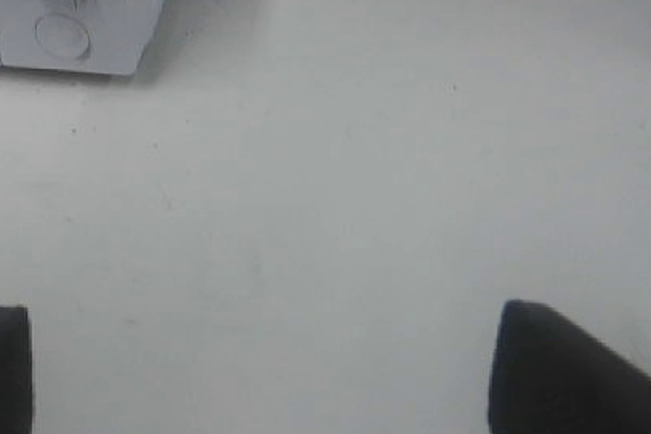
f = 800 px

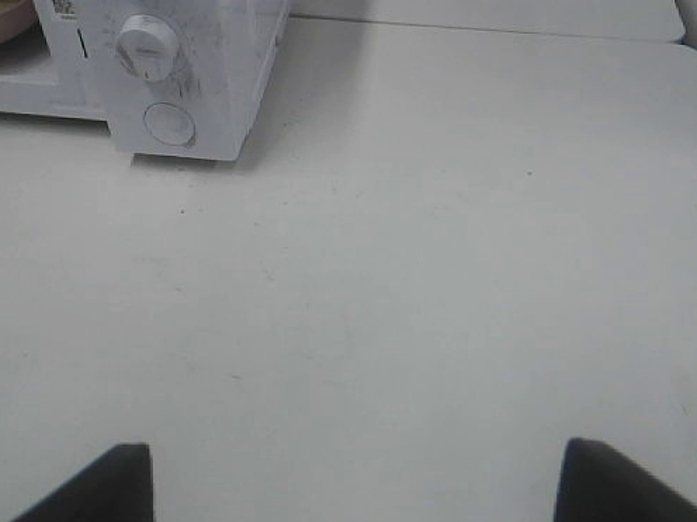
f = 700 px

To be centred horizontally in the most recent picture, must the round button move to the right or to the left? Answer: Right.
